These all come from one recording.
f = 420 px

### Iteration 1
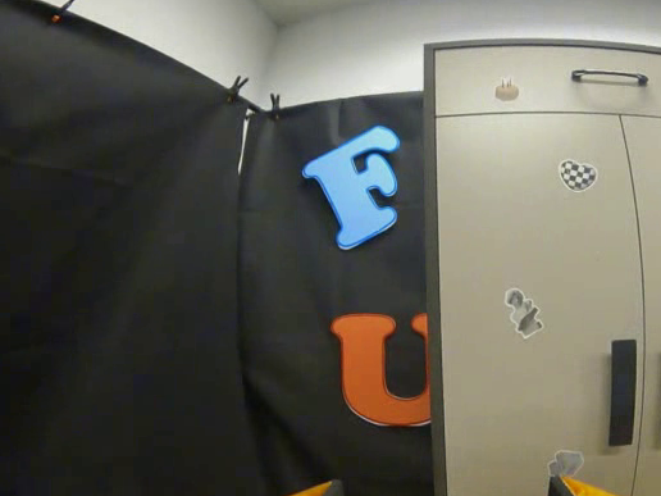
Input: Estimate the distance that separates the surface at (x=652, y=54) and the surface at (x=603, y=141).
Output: 8.4 inches.
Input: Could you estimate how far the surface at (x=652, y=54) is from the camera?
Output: 15.6 inches.
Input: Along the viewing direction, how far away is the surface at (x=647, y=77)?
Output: 15.5 inches.

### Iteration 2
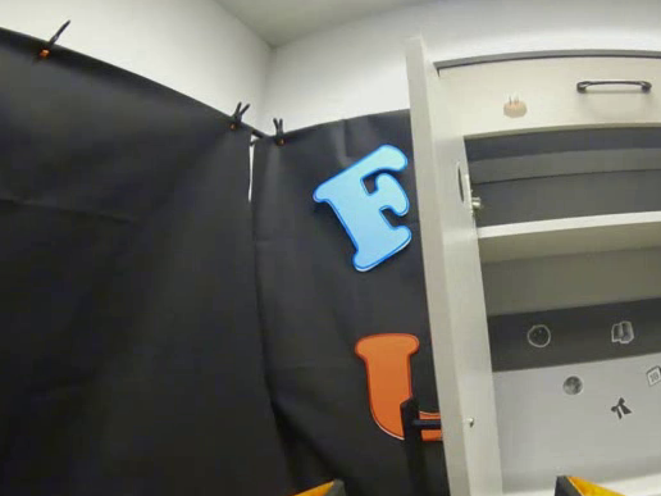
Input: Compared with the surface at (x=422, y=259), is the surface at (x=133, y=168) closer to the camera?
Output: Yes.
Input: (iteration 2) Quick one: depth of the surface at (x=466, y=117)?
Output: 19.2 inches.
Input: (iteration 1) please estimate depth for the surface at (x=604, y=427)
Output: 13.5 inches.
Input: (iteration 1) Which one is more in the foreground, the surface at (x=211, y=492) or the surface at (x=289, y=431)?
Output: The surface at (x=211, y=492).
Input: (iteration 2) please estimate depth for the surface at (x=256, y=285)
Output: 40.8 inches.
